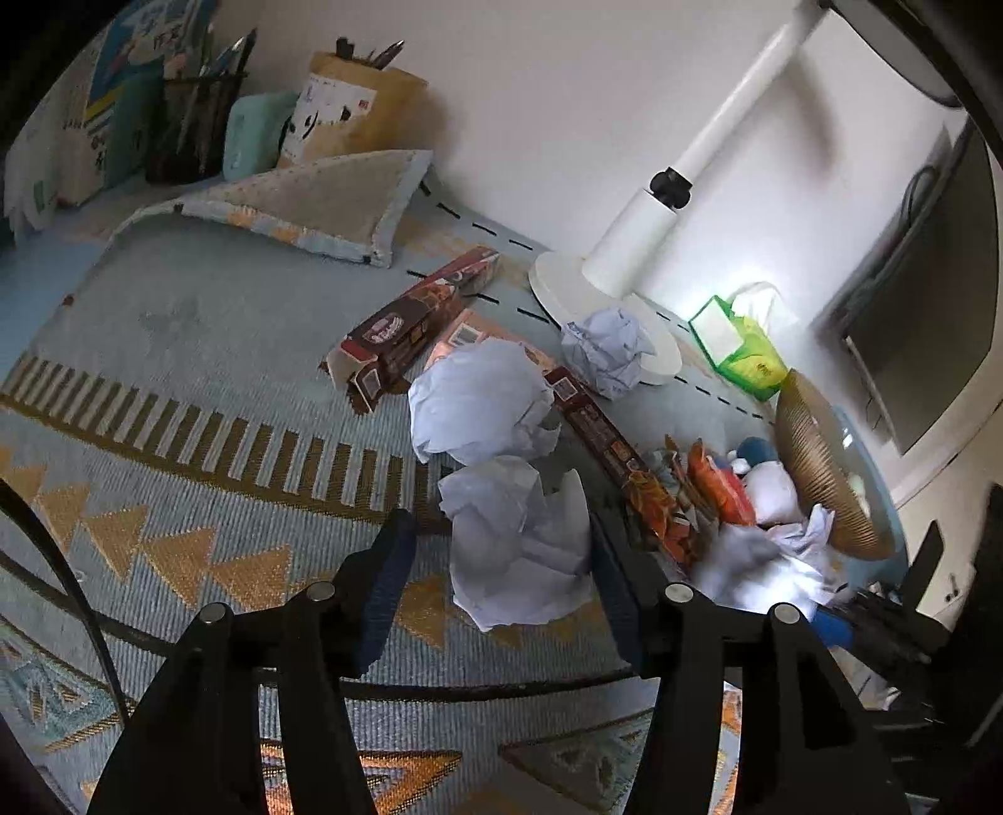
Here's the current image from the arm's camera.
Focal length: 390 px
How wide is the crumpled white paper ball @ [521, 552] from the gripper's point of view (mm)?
roughly 39 millimeters
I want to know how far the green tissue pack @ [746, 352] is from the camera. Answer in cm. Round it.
It's 37 centimeters away.
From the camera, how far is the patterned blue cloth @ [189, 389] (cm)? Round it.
I'd estimate 11 centimeters.
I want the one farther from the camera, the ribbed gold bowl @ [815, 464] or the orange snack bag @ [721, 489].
The more distant is the ribbed gold bowl.
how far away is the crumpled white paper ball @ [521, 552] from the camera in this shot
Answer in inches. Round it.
Close to 4 inches.
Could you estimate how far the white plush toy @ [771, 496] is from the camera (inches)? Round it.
9 inches or so.
